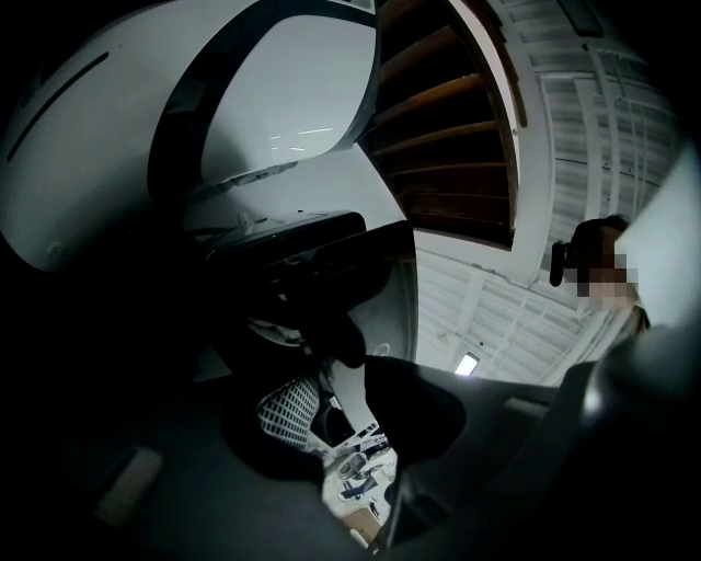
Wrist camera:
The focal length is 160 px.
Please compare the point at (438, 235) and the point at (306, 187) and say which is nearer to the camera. point at (306, 187)
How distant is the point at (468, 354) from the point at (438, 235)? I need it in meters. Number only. 1.46
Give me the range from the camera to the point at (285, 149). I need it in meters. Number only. 0.26
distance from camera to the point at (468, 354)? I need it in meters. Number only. 1.63
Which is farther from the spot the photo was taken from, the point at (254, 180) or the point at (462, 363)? point at (462, 363)
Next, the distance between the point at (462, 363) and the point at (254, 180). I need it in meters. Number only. 2.82
